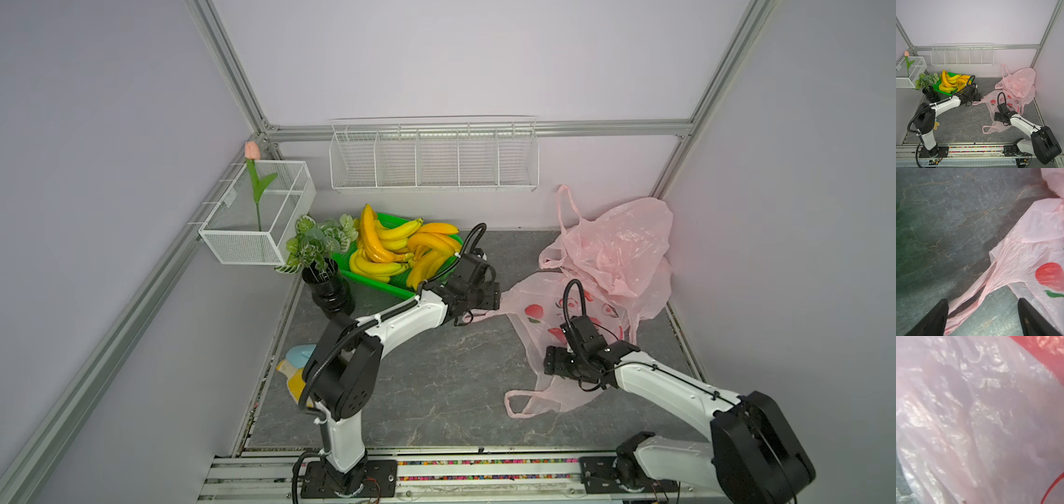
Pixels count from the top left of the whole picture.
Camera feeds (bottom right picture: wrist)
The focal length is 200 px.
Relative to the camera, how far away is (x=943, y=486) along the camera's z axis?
0.138 meters

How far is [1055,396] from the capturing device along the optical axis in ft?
0.299

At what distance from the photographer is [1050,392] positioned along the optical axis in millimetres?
91

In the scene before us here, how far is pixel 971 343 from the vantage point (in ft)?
0.308

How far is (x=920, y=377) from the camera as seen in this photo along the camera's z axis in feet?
0.398

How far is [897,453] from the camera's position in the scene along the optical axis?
0.159 metres

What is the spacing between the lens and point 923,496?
0.152 metres

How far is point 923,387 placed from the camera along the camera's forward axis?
123 millimetres

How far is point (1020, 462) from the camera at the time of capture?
109 millimetres
